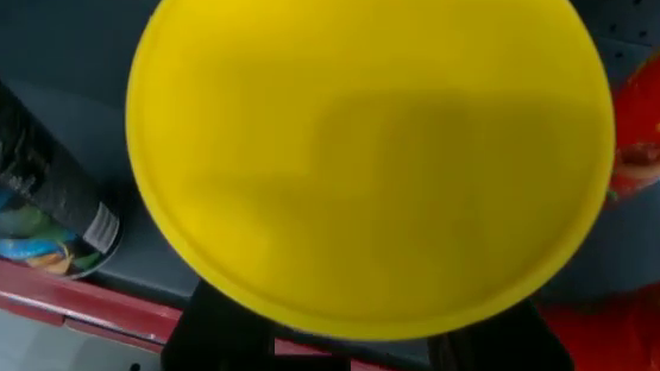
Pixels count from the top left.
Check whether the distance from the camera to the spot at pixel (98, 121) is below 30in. yes
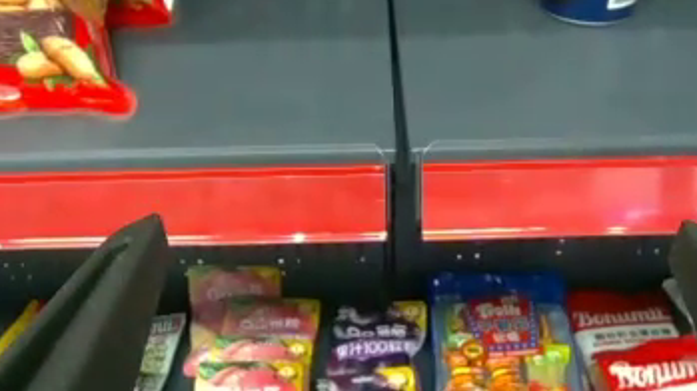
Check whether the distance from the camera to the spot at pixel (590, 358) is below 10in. no
